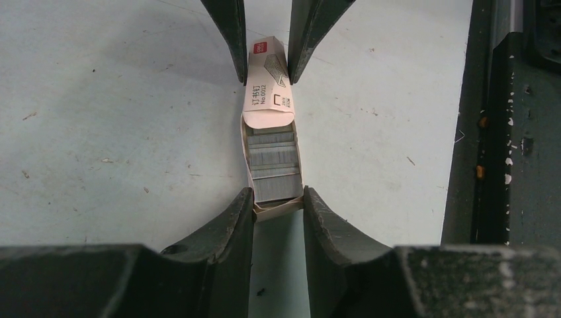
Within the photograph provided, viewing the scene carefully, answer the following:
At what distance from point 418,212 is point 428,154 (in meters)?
0.04

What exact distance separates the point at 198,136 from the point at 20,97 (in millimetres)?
108

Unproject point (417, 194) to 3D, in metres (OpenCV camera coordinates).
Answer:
(0.080, 0.020, 0.167)

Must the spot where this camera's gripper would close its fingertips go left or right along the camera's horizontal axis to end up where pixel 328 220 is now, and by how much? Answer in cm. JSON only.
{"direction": "right", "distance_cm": 1.7}

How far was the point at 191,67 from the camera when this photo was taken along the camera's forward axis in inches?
7.47

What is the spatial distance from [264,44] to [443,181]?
0.452ft

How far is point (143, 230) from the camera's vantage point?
0.468 feet

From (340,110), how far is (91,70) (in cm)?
16.2

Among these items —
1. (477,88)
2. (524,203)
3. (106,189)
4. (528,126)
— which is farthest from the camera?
(477,88)

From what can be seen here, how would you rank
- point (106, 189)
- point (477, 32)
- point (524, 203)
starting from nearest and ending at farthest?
point (106, 189) → point (524, 203) → point (477, 32)

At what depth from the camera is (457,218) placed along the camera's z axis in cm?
18.1

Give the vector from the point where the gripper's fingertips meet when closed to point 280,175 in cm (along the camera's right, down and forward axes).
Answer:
(0.1, -0.9, 0.1)

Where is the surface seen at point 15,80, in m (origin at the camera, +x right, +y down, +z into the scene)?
(-0.162, -0.048, 0.171)

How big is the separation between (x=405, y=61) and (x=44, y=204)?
9.64 inches

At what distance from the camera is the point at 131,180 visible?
15.3cm

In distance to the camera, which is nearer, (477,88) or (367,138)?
(367,138)

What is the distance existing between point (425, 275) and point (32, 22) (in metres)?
0.27

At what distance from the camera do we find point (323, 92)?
192mm

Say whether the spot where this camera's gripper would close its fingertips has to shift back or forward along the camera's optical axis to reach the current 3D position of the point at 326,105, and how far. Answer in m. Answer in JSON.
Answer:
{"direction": "forward", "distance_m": 0.038}

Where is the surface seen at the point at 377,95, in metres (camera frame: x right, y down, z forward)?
(0.066, -0.044, 0.196)

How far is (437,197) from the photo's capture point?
0.550 ft

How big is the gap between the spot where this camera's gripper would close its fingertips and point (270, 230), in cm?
2.0

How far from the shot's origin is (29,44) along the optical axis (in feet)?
0.60

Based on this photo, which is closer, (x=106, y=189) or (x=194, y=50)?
(x=106, y=189)

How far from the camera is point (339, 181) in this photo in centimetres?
16.5

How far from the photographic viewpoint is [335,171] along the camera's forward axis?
16.8 cm
